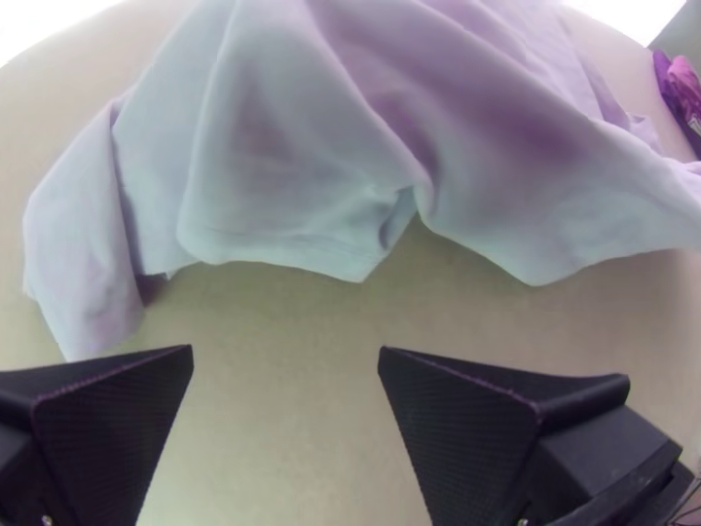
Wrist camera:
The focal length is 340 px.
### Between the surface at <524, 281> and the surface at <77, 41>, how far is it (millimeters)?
roughly 420 mm

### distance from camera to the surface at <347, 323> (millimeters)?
roughly 172 mm

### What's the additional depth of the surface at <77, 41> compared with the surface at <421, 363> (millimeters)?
roughly 100 mm

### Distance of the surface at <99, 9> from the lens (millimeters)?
roughly 198 mm

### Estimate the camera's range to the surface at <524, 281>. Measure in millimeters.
roughly 183 mm

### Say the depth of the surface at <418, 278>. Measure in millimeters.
roughly 182 mm

